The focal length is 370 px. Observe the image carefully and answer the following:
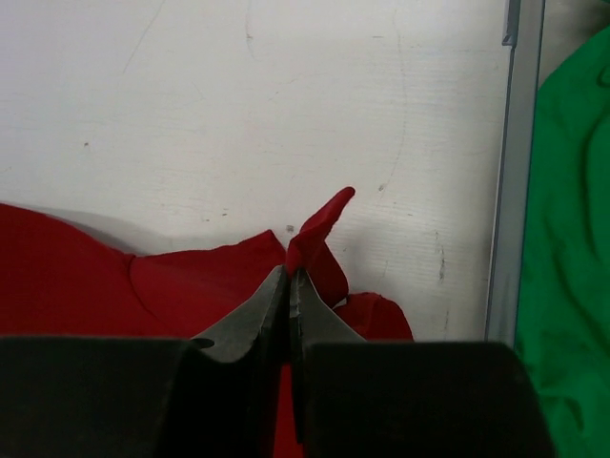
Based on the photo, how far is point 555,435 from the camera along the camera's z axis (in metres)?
0.211

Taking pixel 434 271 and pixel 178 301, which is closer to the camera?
pixel 434 271

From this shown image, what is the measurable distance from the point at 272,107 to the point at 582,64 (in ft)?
0.667

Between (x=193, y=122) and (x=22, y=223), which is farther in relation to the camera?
(x=22, y=223)

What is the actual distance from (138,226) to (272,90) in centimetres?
15.9

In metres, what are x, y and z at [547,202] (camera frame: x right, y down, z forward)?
(0.148, -0.019, 0.225)

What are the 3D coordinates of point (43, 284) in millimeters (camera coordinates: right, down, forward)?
(-234, 45, 330)

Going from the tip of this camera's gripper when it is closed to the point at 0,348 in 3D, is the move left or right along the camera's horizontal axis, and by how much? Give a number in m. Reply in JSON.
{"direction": "left", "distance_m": 0.021}

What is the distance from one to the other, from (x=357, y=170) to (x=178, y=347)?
0.252 metres

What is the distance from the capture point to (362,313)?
260 mm

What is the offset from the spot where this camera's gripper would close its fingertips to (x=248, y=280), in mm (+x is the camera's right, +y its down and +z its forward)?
(-37, 18, 133)

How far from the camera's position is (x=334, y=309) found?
0.265 m

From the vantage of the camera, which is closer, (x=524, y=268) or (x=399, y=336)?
(x=524, y=268)

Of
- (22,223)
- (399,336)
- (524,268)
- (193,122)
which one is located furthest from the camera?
(22,223)

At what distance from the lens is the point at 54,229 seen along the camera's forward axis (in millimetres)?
332

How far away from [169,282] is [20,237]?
16.5 cm

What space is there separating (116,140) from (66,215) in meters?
0.082

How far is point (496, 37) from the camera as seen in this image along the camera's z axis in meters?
0.258

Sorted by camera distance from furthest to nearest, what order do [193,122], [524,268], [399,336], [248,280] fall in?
[193,122] > [248,280] > [399,336] > [524,268]

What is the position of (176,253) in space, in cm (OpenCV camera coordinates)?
(-10.4, 1.5, 30.2)

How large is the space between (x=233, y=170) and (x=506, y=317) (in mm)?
216

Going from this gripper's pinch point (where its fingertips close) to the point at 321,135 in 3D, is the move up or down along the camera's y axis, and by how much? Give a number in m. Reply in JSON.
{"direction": "up", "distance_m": 0.092}

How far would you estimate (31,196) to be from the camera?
1.132 feet

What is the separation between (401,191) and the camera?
266 mm

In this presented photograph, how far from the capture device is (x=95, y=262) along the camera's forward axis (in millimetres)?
318

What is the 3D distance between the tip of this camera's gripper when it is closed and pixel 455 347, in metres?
0.117

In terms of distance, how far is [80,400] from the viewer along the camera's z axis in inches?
1.20
